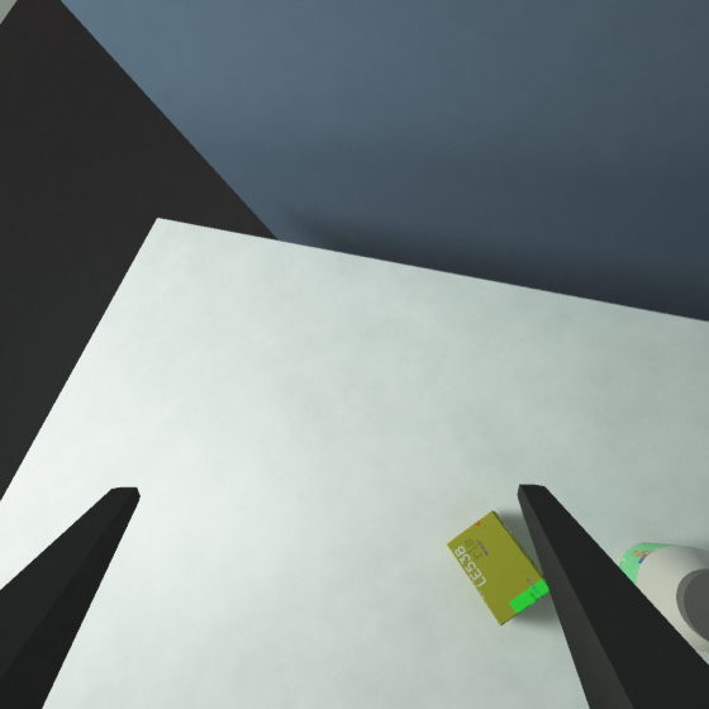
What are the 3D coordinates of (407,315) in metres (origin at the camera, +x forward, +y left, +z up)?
(0.457, -0.053, 0.039)

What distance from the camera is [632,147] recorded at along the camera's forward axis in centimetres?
39.2

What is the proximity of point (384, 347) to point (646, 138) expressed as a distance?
0.935 ft

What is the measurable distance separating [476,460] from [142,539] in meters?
0.358

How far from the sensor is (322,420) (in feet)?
1.480

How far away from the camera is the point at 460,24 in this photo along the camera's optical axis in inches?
13.79

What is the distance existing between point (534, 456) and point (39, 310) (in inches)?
85.55

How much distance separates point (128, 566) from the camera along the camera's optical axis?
0.476 meters

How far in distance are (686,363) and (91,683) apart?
24.07 inches

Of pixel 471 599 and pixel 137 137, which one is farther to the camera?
pixel 137 137

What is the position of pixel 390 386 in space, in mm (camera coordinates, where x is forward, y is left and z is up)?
(437, -35, -31)

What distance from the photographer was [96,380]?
59.1 cm

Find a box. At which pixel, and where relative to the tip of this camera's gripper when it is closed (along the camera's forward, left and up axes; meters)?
(499, 567), offset (0.198, -0.111, -0.115)

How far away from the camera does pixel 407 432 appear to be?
415 mm

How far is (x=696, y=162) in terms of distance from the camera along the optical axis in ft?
1.249

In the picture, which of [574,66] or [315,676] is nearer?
[574,66]

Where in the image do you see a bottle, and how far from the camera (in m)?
[674, 585], 0.213 m

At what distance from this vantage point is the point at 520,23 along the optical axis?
331 mm

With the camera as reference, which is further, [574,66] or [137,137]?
[137,137]
